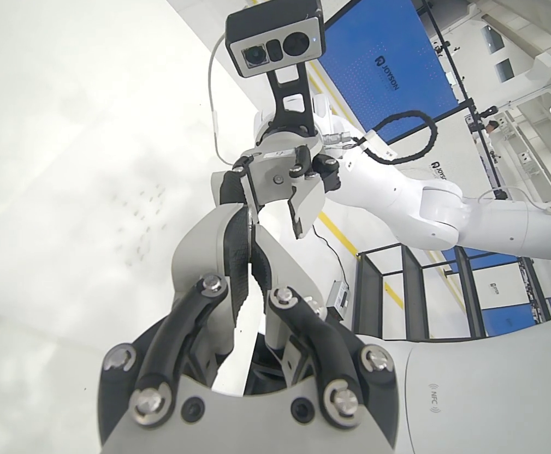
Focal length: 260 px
Between the spot at pixel x=369, y=21 and the spot at pixel x=86, y=197, the more distant from the lens is the spot at pixel x=369, y=21.
The additional distance from the camera to the spot at pixel x=523, y=52, beyond the spot at pixel x=355, y=309, is 5.9 ft.
The spot at pixel x=105, y=266 sits 0.9 ft from the camera.
